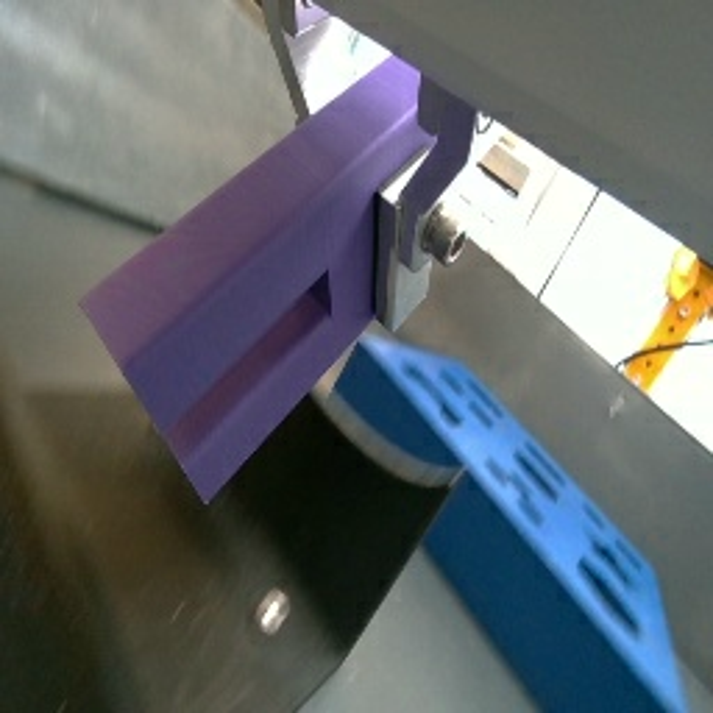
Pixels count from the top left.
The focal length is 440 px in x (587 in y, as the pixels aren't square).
- Please tell me the depth of the surface at [176, 519] as seen from the camera.
- That's 0.156m.
- The surface at [611, 550] or the surface at [246, 466], farther from camera?
- My answer is the surface at [611, 550].
- For this image, is the surface at [391, 516] less than 0.069m away from the camera?
- no
